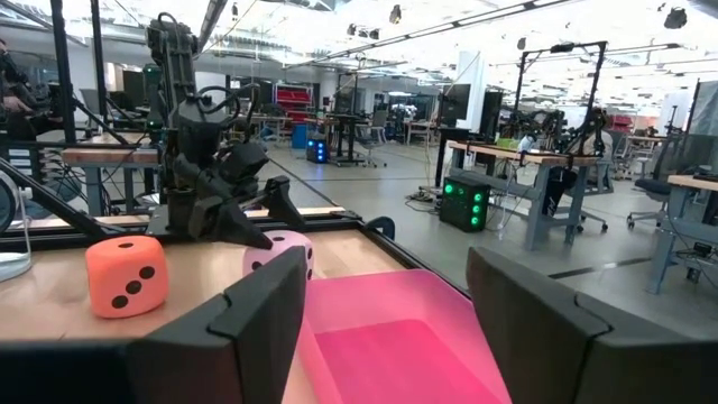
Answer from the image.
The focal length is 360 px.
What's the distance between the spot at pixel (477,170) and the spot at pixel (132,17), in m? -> 4.647 m
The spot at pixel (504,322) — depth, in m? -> 0.085 m
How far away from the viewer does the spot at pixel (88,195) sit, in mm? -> 1777 mm
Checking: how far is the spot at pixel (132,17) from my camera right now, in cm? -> 458.6 cm
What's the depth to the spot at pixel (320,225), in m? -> 0.802 m
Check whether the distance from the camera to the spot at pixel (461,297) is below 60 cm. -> yes
